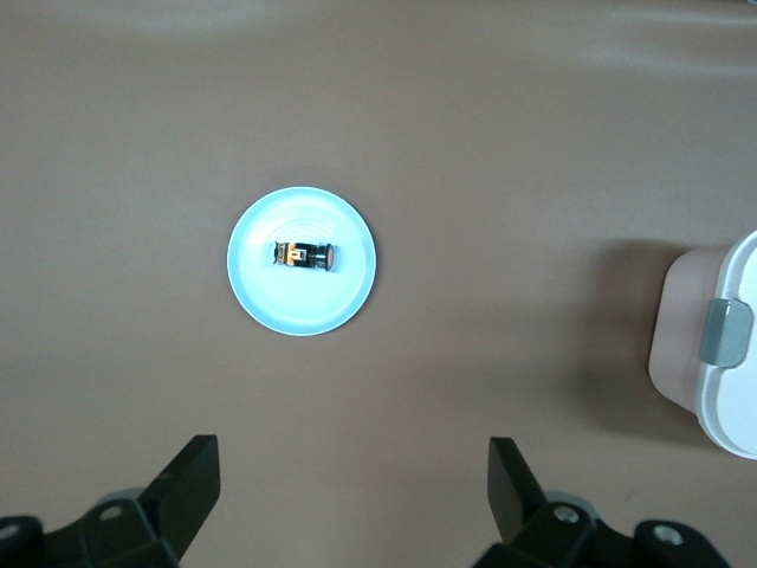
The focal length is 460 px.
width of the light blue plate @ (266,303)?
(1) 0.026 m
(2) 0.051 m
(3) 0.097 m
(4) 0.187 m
4
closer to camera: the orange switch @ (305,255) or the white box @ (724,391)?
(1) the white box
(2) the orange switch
1
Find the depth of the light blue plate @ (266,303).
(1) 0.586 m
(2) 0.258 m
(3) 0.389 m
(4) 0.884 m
1
